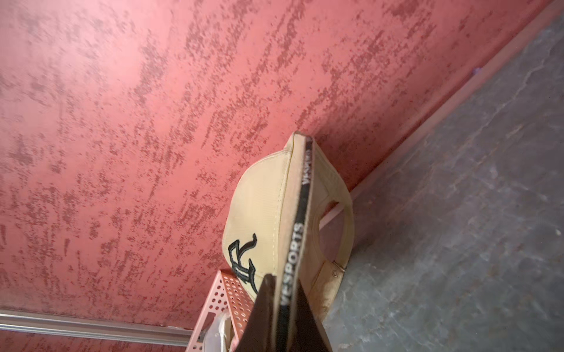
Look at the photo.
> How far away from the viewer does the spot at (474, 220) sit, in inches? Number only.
7.2
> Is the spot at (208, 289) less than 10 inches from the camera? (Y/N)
N
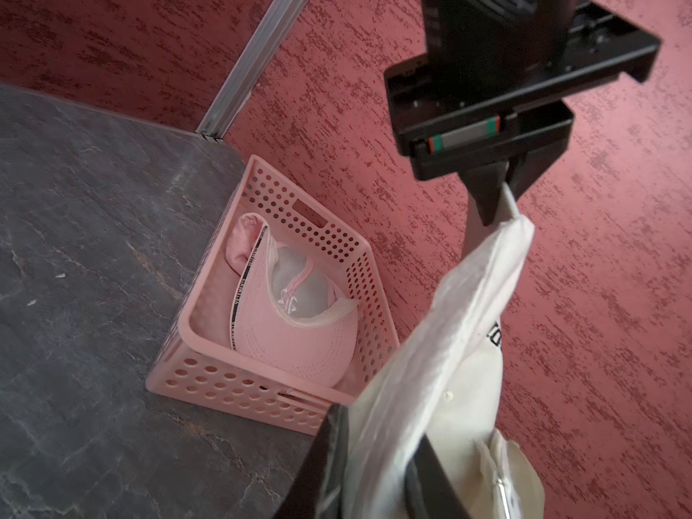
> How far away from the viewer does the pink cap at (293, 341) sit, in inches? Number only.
13.5
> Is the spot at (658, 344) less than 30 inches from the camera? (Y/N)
Y
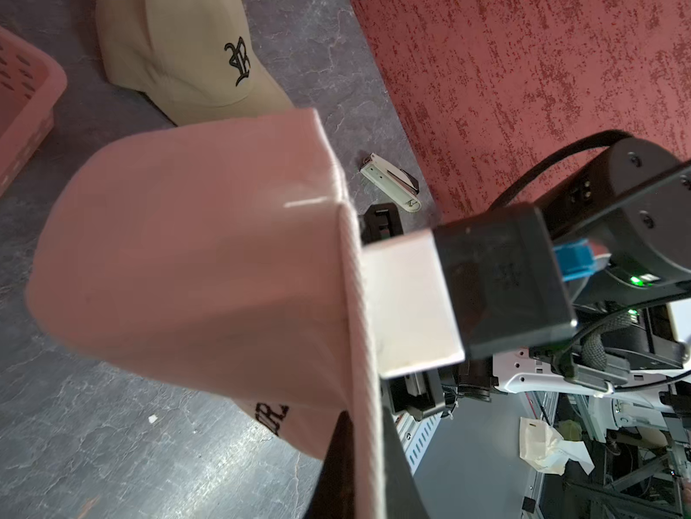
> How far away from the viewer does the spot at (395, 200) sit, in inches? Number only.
23.8
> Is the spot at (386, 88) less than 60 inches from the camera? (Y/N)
Y
